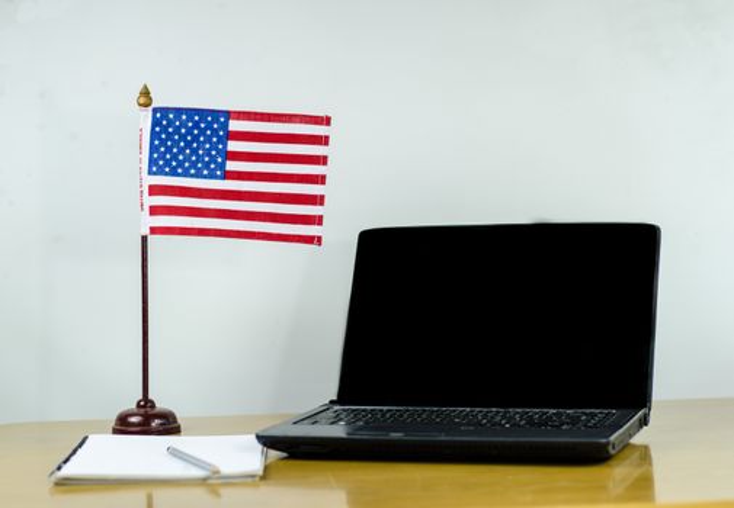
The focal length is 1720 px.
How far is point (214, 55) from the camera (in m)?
2.187
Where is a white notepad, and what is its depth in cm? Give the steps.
Position in the image: (159, 459)
Endpoints: (51, 472), (263, 455)
Apparent span = sqrt((263 - 51)^2 + (472 - 455)^2) = 213 px
Actual span: about 22.0 cm
Distance = focal length * actual span / apparent span = 1720 * 22.0 / 213 = 177.7 cm
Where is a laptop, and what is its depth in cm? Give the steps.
Position in the image: (491, 347)
Endpoints: (256, 434), (654, 301)
Apparent span = sqrt((654 - 256)^2 + (434 - 301)^2) = 420 px
Actual span: about 48.9 cm
Distance = focal length * actual span / apparent span = 1720 * 48.9 / 420 = 200.3 cm
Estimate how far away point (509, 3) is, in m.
2.264
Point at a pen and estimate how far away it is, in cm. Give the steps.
Position in the image: (194, 460)
Endpoints: (166, 449), (220, 472)
Apparent span = sqrt((220 - 166)^2 + (472 - 449)^2) = 59 px
Actual span: about 5.8 cm
Distance = focal length * actual span / apparent span = 1720 * 5.8 / 59 = 169.1 cm
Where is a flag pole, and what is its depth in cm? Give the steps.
Position in the image: (144, 407)
Endpoints: (144, 84), (147, 433)
Apparent span = sqrt((147 - 144)^2 + (433 - 84)^2) = 349 px
Actual span: about 40.2 cm
Distance = focal length * actual span / apparent span = 1720 * 40.2 / 349 = 198.1 cm
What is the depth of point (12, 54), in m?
2.133
